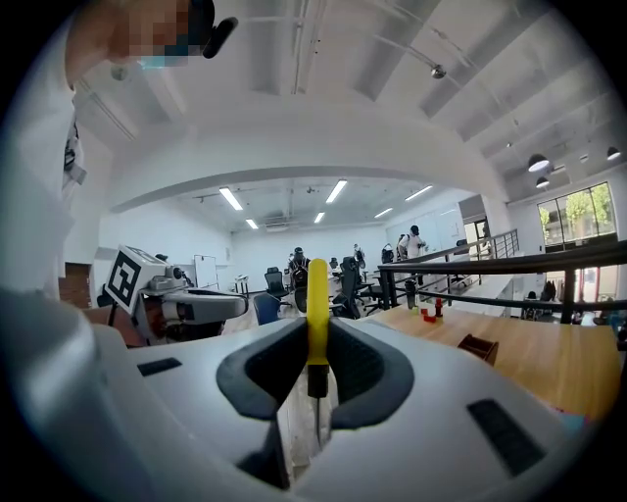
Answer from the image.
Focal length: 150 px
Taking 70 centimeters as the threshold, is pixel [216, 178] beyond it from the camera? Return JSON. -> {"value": true}
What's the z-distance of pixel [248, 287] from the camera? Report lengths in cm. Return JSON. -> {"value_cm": 499.2}
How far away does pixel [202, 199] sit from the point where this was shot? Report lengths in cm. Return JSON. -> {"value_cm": 299.5}
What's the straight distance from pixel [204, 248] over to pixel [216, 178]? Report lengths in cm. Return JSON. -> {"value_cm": 356.4}
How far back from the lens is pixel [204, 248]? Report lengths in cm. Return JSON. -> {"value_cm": 383.6}
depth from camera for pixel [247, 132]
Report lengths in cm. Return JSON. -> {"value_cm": 136.1}
